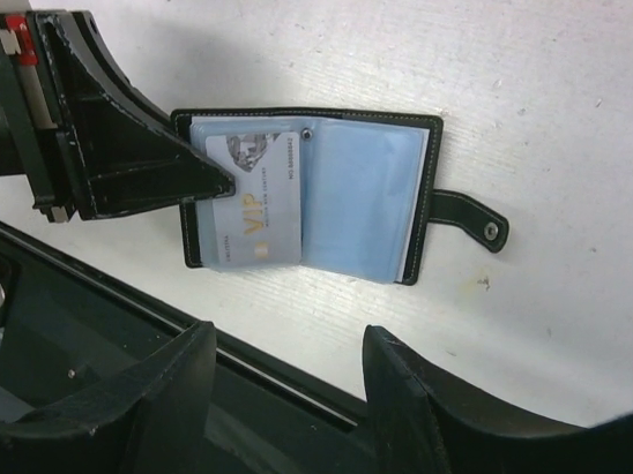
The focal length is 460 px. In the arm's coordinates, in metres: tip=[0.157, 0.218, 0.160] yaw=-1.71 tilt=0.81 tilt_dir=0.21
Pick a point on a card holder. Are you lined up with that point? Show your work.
Card holder: at (372, 201)
Going straight down, the gripper lands at: (374, 277)
Gap right in the picture ≈ 0.000 m
Gap up in the picture ≈ 0.049 m
Picture right, in the arm's axes = (cos(yaw), sin(yaw)) = (cos(-1.71), sin(-1.71)) = (-0.139, -0.990)
Picture up, in the arm's axes = (-sin(yaw), cos(yaw)) = (0.990, -0.139)
Move = gap right × picture right + gap up × picture up = 0.000 × (-0.139, -0.990) + 0.049 × (0.990, -0.139) = (0.049, -0.007) m
Target = tip + move = (0.157, 0.218) + (0.049, -0.007) = (0.206, 0.211) m
Length of the move = √(0.049² + (-0.007)²) = 0.049 m
Lined up (within 0.02 m)? 0.049 ≥ 0.02, so no
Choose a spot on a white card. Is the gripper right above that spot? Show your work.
White card: at (259, 219)
Going straight down, the gripper lands at: (374, 277)
Gap right in the picture ≈ -0.068 m
Gap up in the picture ≈ 0.037 m
Picture right, in the arm's axes = (cos(yaw), sin(yaw)) = (cos(-1.71), sin(-1.71)) = (-0.139, -0.990)
Picture up, in the arm's axes = (-sin(yaw), cos(yaw)) = (0.990, -0.139)
Move = gap right × picture right + gap up × picture up = -0.068 × (-0.139, -0.990) + 0.037 × (0.990, -0.139) = (0.046, 0.062) m
Target = tip + move = (0.157, 0.218) + (0.046, 0.062) = (0.203, 0.280) m
Length of the move = √(0.046² + 0.062²) = 0.077 m
Lined up (within 0.02 m)? 0.077 ≥ 0.02, so no
